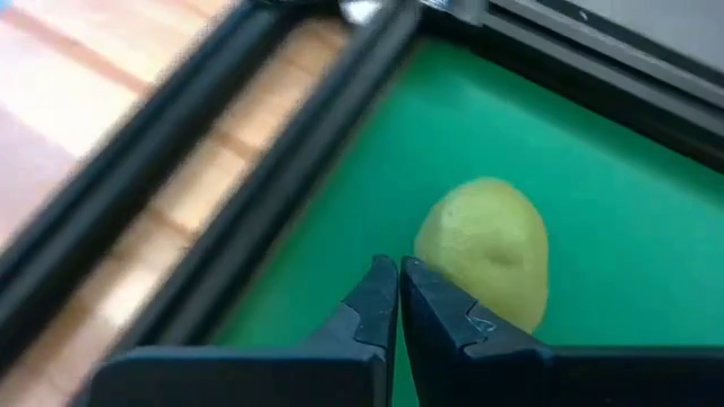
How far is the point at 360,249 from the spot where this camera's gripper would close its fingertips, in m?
0.044

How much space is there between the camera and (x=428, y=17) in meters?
0.169

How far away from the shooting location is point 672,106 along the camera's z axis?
15.4cm

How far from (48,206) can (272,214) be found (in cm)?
8.7

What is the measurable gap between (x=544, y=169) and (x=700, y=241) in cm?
7.1

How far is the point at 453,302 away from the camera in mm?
74

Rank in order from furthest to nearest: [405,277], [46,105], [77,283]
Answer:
1. [46,105]
2. [77,283]
3. [405,277]

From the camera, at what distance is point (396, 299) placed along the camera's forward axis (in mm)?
78

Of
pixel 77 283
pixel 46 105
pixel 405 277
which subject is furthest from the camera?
pixel 46 105

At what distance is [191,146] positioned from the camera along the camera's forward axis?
0.161 meters

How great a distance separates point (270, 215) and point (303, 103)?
5.0 cm

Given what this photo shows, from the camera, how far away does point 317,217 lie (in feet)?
0.510

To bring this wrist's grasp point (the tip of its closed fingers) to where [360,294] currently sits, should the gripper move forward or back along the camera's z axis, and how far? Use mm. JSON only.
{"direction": "back", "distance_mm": 32}

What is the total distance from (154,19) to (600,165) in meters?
0.229

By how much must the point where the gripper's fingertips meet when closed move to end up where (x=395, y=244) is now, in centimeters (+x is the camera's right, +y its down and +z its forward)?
(0.2, -0.4, 4.2)

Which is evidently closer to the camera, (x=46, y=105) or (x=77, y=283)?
(x=77, y=283)

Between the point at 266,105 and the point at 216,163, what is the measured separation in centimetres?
3.5

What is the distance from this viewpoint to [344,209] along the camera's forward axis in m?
0.157

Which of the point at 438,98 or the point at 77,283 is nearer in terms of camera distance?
the point at 77,283

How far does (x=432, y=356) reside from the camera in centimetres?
7.1

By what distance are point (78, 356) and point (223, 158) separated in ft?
0.305

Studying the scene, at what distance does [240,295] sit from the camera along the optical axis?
14.4 centimetres

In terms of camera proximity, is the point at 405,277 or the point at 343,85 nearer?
the point at 405,277

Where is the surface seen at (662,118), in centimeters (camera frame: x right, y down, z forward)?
(12.9, -3.9, 15.8)

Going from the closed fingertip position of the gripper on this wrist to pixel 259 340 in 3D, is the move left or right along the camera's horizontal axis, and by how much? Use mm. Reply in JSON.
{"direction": "left", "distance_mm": 51}

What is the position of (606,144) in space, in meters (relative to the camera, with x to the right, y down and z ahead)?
(0.111, -0.029, 0.167)

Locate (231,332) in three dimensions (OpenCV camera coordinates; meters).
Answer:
(-0.052, 0.049, 0.141)
